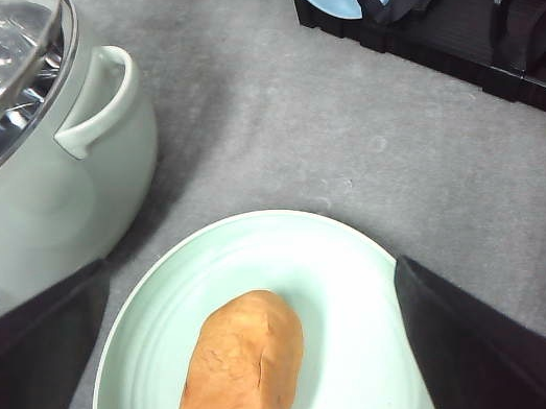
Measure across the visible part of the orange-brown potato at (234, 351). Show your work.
Actual span ≈ 6.2 cm
Opposite edges: (193, 351), (303, 351)
Span in the image = 303 - 193 = 110 px
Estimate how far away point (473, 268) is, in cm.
28.6
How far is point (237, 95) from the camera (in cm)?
42.0
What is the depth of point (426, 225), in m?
0.308
